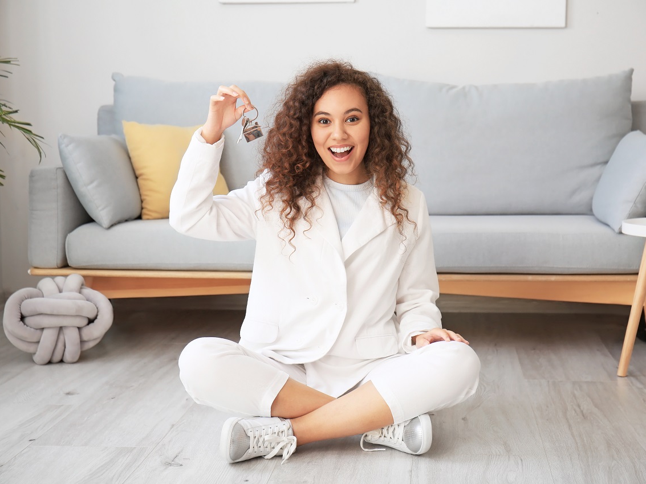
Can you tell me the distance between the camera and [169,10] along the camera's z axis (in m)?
2.90

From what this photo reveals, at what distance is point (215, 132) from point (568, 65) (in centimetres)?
190

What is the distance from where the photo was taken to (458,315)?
2.80 meters

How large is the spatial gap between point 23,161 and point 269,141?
183 cm

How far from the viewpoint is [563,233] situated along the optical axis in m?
2.13

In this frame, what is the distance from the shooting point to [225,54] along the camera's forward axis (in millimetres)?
2907

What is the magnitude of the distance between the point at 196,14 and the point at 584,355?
6.68 ft

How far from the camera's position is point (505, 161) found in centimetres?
254

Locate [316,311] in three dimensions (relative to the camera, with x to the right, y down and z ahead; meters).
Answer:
(-0.01, 0.15, 1.51)

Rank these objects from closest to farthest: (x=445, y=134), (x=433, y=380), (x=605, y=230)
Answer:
1. (x=433, y=380)
2. (x=605, y=230)
3. (x=445, y=134)

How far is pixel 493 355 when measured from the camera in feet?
7.18

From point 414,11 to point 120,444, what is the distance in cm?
208

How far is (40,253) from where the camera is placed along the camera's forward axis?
225 cm

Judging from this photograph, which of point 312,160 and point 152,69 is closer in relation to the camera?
point 312,160

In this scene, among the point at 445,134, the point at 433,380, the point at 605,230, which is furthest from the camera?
the point at 445,134

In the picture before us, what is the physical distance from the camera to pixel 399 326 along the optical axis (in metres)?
1.58

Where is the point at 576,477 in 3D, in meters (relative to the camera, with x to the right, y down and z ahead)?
(0.49, 0.46, 1.32)

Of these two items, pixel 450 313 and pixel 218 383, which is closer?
pixel 218 383

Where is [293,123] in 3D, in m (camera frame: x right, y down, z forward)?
(-0.07, -0.27, 1.55)

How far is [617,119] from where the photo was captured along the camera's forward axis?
2.53 m

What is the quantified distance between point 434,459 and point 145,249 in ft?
4.00

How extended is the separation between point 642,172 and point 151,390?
1.60m

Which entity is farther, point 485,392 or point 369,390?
point 485,392
